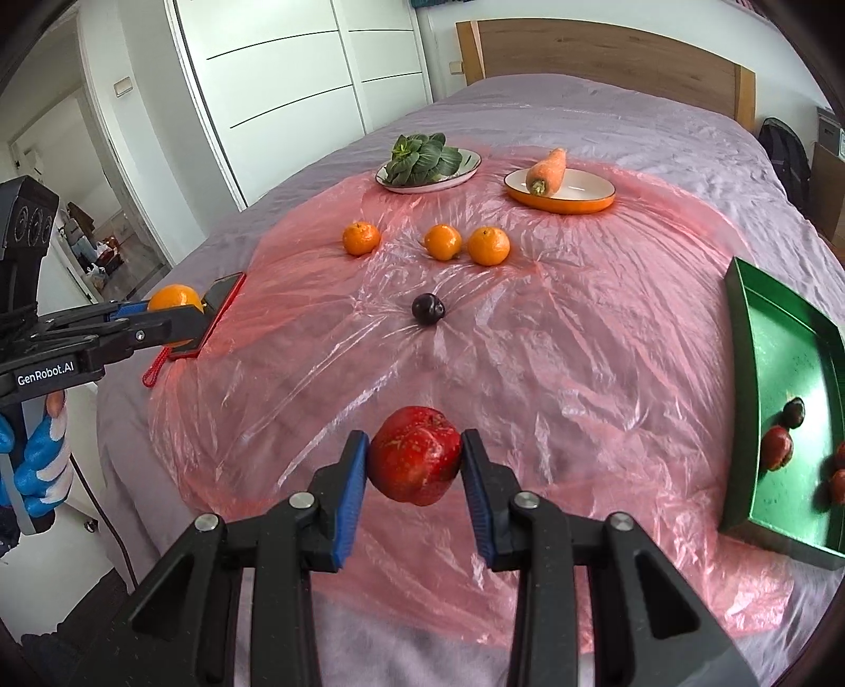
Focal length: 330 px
- Suppose the frame gets spun around a half turn. Would the red apple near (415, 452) then be to the right or left of the carrot?
- Right.
- Which would survive longer if the image were gradually cropped from the left: the carrot or the red apple?
- The carrot.
- A robot reported the dark round fruit near (426, 308) as the more distant object compared with the red apple. Was that report accurate?
- Yes.
- Does the dark round fruit near (426, 308) fall short of being as close to the camera as the red apple?
- Yes.
- In pixel coordinates with the origin at the top-left and y increasing downward, which has the smaller y value: the dark round fruit near (426, 308) or the carrot?
- The carrot.
